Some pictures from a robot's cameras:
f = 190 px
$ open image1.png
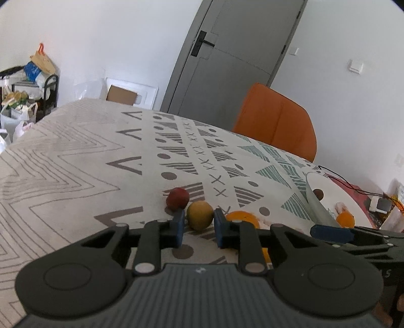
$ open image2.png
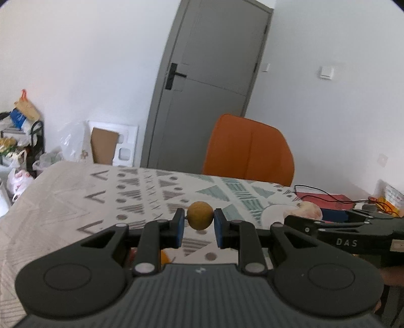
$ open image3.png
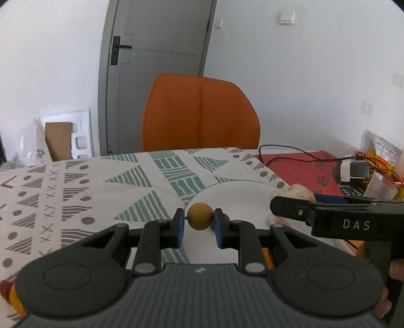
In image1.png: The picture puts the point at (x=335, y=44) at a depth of 87cm.
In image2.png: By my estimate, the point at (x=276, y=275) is 5cm from the camera.
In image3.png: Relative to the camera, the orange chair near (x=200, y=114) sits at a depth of 69cm.
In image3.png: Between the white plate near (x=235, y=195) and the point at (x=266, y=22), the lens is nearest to the white plate near (x=235, y=195).
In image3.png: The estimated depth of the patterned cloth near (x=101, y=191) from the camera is 26cm.
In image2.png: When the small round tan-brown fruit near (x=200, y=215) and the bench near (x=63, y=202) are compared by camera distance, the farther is the bench.
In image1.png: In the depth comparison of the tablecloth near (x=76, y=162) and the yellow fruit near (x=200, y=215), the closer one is the yellow fruit.
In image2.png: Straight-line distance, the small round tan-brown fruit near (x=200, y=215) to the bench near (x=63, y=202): 27cm.
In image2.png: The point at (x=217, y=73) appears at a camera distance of 152cm.
